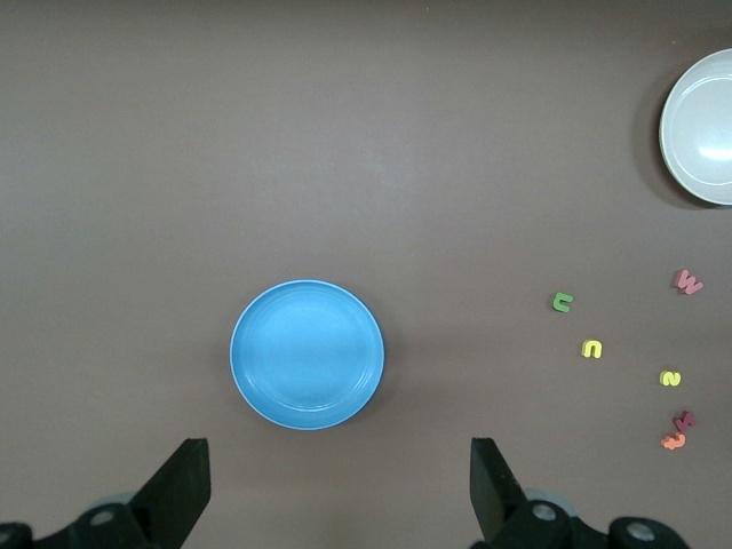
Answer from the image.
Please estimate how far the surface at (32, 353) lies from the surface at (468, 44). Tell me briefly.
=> Somewhere around 701 millimetres.
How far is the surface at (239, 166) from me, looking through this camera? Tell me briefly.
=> Its depth is about 570 millimetres.
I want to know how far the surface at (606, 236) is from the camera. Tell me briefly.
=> The depth is 594 millimetres.
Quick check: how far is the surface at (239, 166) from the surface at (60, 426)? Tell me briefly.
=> My estimate is 424 millimetres.
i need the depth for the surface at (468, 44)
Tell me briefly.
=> Looks like 567 millimetres.
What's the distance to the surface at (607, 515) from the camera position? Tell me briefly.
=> 627 millimetres.
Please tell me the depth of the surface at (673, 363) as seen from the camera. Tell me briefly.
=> Looks like 612 millimetres.
